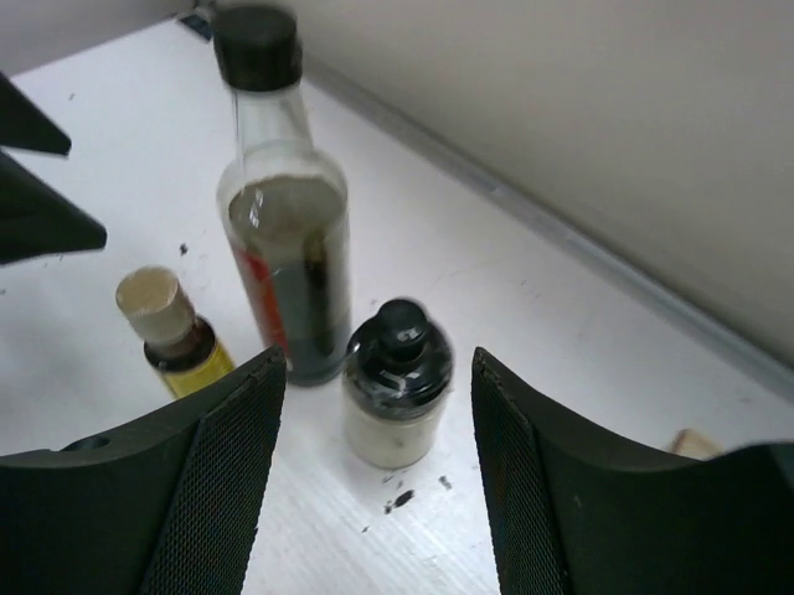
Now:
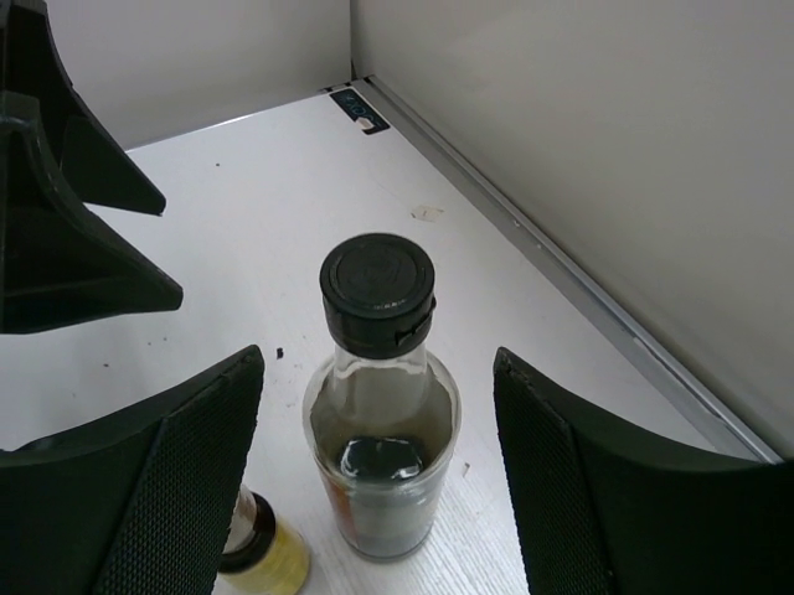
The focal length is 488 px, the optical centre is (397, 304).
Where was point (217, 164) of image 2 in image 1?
[73, 95]
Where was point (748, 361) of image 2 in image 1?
[579, 181]
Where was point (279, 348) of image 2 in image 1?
[182, 245]
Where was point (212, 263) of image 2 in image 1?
[94, 186]
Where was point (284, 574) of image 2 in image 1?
hidden
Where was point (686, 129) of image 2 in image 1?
out of view
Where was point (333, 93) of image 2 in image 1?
[181, 19]
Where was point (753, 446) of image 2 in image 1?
[594, 250]
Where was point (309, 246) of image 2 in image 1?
[190, 157]
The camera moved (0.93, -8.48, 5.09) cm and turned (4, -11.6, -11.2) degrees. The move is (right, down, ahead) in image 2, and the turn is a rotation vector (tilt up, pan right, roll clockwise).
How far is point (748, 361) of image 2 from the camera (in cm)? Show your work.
In image 1: (579, 181)
Lens distortion: small
Without the rotation = (579, 181) rotated by (-4, 11.6, 11.2) degrees = (719, 256)
Parallax in y = 256 - 361 = -105 px
Pixels from centre = 256 - 304 = -48 px
Depth = (focal length * move down - pixels from centre * move ahead) / parallax = (488 * (-8.48) - (-48) * 5.09) / (-105) = (-4138.24 - (-244.32)) / (-105) = -3893.92 / (-105) = 37.1 cm
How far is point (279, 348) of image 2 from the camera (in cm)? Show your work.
In image 1: (182, 245)
Lens distortion: small
Without the rotation = (182, 245) rotated by (-4, 11.6, 11.2) degrees = (303, 253)
Parallax in y = 253 - 348 = -95 px
Pixels from centre = 253 - 304 = -51 px
Depth = (focal length * move down - pixels from centre * move ahead) / parallax = (488 * (-8.48) - (-51) * 5.09) / (-95) = (-4138.24 - (-259.59)) / (-95) = -3878.65 / (-95) = 40.8 cm
